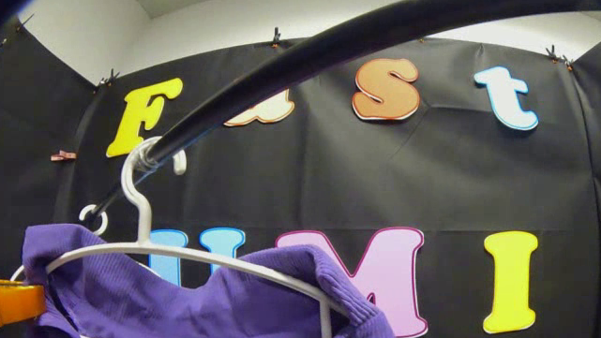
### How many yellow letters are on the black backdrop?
There are two yellow letters on the backdrop.

### Camera distance of the rail at [436, 18]? Answer in a sentence.
The distance from the camera to the rail at [436, 18] is 7.8 centimetres.

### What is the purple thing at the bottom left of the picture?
A purple garment on a hanger

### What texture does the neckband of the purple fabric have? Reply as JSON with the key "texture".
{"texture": "ribbed"}

